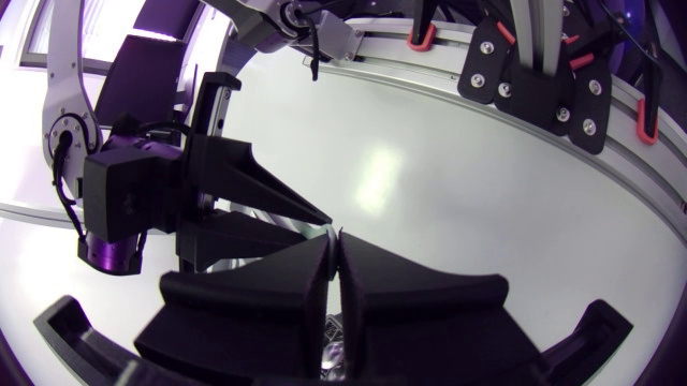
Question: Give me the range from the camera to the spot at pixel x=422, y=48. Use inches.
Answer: approx. 9.1 in

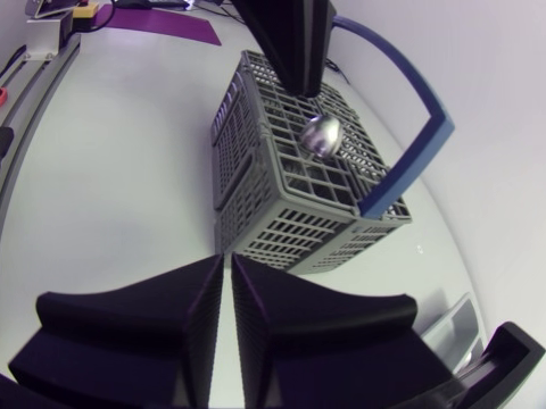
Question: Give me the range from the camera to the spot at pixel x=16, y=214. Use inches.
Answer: approx. 5.7 in

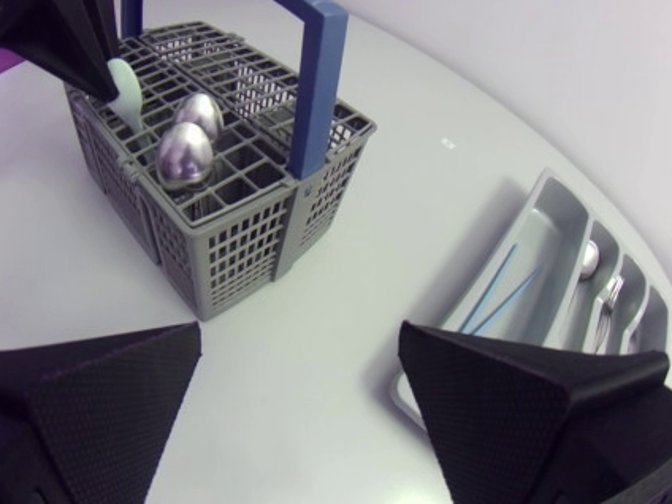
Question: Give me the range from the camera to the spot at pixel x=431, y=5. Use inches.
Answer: approx. 23.2 in

